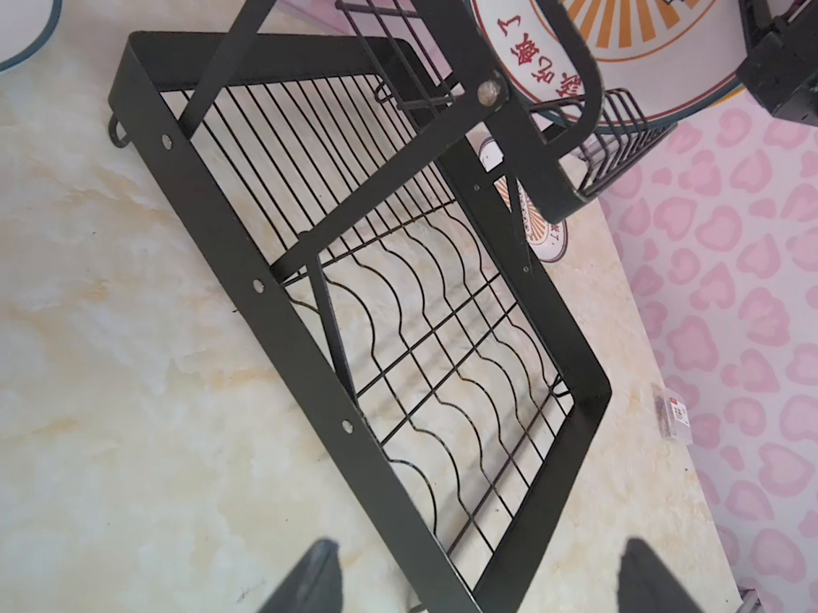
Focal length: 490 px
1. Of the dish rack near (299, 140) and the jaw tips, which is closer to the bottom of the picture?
The jaw tips are nearer the bottom of the picture than the dish rack near (299, 140).
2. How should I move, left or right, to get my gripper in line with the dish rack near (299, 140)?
Left, judging by the image.
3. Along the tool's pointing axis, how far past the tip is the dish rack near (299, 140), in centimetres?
Roughly 36.5 cm.
